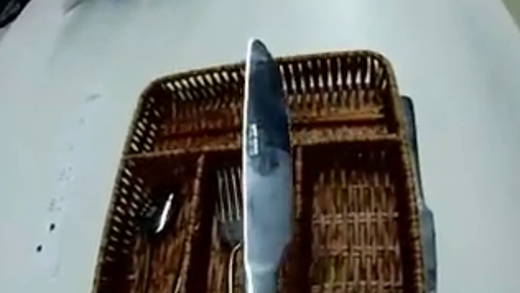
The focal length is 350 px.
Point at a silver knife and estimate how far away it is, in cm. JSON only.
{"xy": [267, 129], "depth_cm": 13.0}
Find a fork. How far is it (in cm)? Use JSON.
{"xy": [231, 178], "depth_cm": 31.6}
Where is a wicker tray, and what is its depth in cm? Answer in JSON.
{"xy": [351, 280], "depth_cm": 25.7}
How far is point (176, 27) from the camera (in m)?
0.476
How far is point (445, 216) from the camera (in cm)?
25.8
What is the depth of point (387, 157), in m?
0.272
